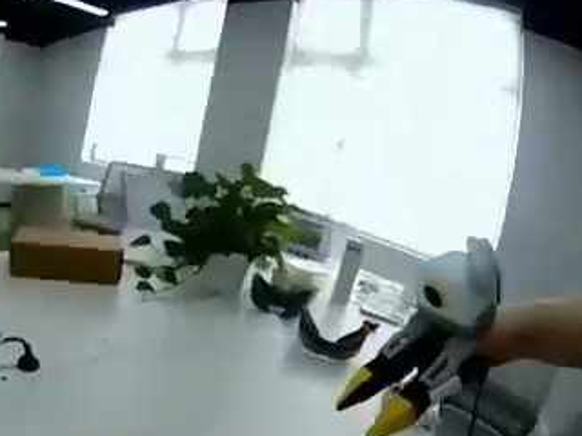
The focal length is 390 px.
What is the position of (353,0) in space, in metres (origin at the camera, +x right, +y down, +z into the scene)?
(0.591, -1.736, 2.702)

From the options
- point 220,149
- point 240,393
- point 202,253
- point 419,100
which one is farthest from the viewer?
point 220,149

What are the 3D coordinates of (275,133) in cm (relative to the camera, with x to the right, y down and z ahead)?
(-10.3, -66.8, 299.3)

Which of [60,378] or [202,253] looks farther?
[202,253]

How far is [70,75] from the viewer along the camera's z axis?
4370 millimetres

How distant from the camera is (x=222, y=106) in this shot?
3188 millimetres

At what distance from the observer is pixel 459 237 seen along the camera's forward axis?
2.360 meters

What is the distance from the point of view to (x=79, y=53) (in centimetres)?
433.4

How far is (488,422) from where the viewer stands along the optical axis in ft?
4.251

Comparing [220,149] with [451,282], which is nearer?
[451,282]

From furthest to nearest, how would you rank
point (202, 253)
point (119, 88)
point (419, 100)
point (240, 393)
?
point (119, 88) → point (419, 100) → point (202, 253) → point (240, 393)

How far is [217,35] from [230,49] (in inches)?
14.43

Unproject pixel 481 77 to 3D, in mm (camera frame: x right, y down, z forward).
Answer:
(1352, -1001, 2302)

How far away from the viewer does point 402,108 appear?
255.2cm

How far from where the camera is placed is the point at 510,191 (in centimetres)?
217.6

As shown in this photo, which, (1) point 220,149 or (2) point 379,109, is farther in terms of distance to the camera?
(1) point 220,149

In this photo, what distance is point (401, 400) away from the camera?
0.975ft

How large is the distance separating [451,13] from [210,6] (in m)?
2.307

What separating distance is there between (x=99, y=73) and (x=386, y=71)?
3.438 metres

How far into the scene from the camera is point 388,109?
2.603 meters

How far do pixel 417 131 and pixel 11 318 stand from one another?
99.24 inches

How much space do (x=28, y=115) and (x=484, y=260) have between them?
626.4cm

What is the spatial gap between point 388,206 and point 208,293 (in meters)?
1.810
